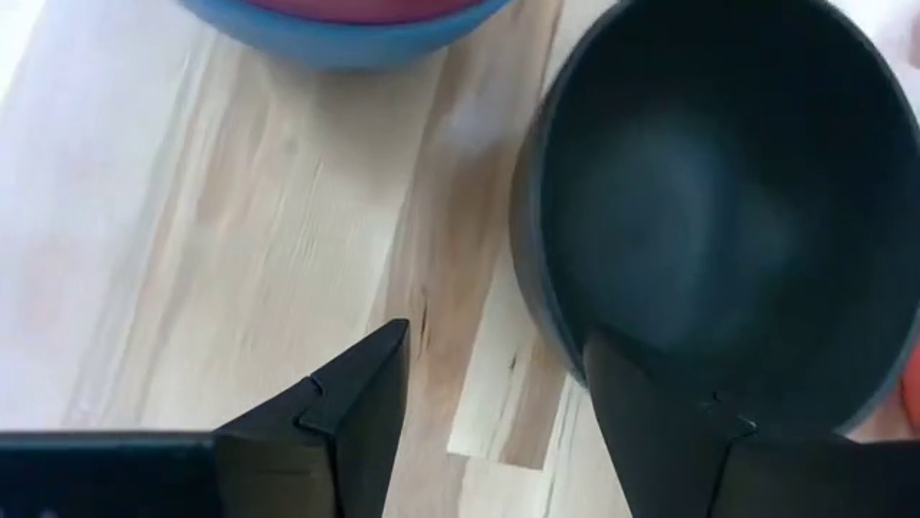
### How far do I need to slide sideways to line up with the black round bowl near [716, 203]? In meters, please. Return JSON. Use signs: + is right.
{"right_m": 0.099}

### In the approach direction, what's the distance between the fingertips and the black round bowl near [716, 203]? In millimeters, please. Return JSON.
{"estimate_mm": 101}

